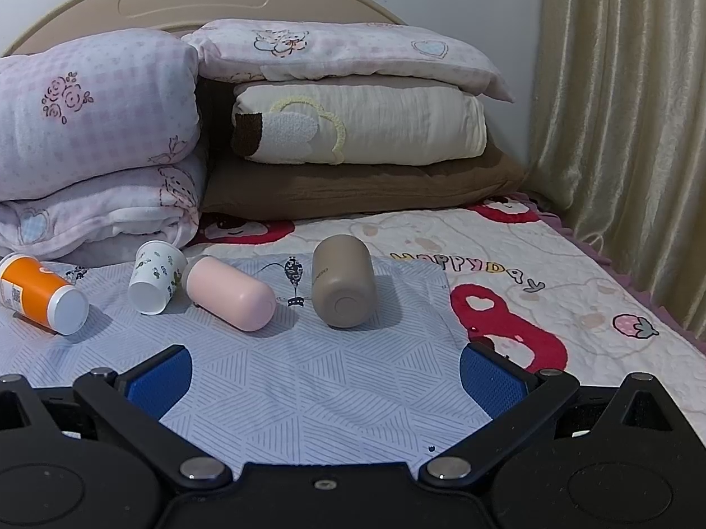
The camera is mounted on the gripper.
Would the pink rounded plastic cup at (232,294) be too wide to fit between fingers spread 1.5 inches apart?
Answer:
yes
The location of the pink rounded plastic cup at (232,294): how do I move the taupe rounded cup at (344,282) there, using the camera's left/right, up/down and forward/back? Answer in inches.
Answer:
left: 4.9 / down: 0.5 / forward: 0.2
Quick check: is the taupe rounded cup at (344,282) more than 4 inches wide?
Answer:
no
